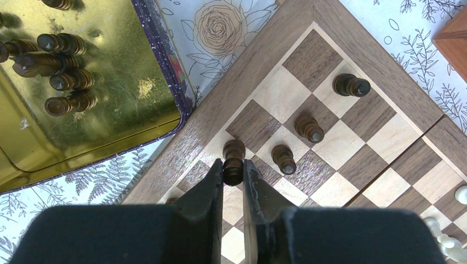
- Does the hand's line of travel pass the small dark brown wooden chessman at 349,85 at a distance of 2 inches or less?
[A] No [B] Yes
- A
- Am I, at my fingertips, closer than 3 inches to the gold tray at 50,145?
[A] Yes [B] No
- B
- Along the approach direction, how far is the small dark brown wooden chessman at 349,85 past the fingertips?
[A] 4.0 inches [B] 2.4 inches [C] 6.7 inches [D] 1.4 inches
- D
